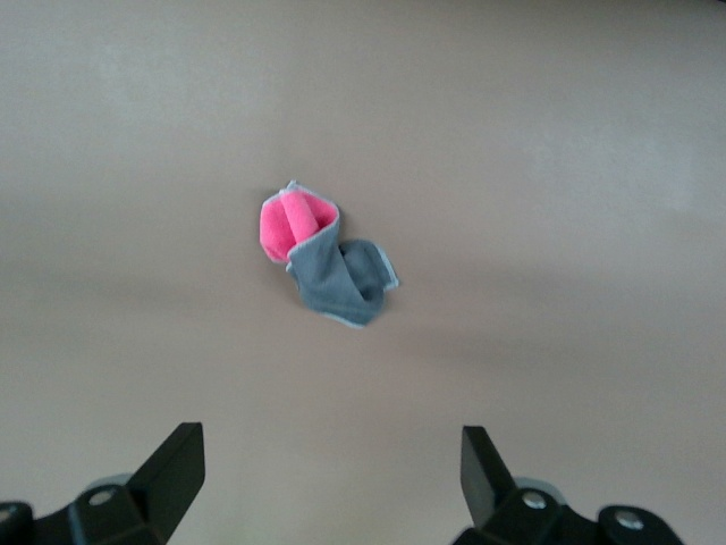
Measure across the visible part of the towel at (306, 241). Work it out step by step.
Real size ~ 18.7 cm
Edge pixels: (264, 201), (380, 312)
Size in the image = sqrt((380 - 264)**2 + (312 - 201)**2) = 161 px
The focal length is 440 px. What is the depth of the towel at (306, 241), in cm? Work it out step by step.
Distance = focal length * real size / size in the image = 440 * 18.7 / 161 = 51.1 cm
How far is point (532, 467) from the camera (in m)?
0.607
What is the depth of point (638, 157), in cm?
51.1
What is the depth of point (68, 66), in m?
0.469
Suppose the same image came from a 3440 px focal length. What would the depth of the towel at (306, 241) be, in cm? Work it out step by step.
Distance = focal length * real size / size in the image = 3440 * 18.7 / 161 = 399.6 cm
